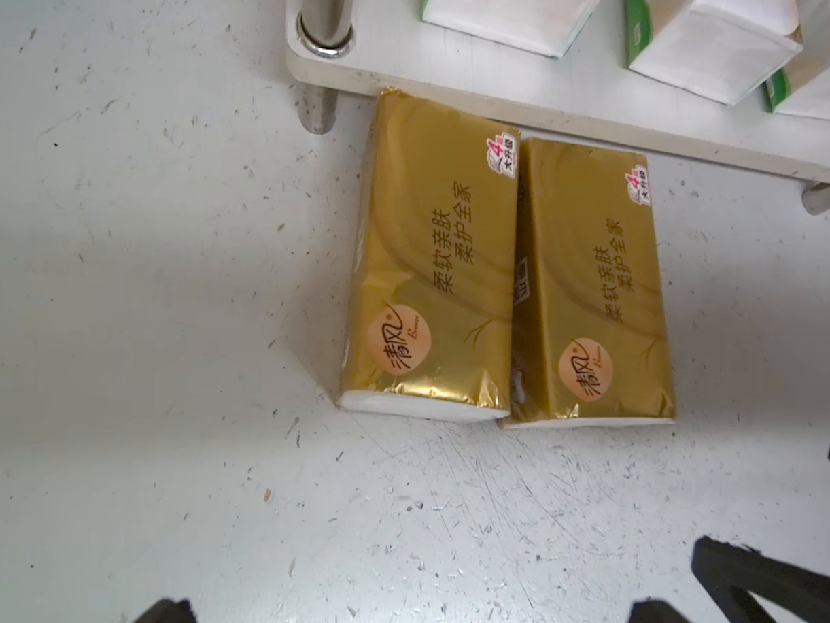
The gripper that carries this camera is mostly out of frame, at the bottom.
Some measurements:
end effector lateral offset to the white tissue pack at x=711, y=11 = 16.9 cm to the right
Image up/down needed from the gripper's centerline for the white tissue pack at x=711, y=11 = up
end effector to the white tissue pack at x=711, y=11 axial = 25.0 cm
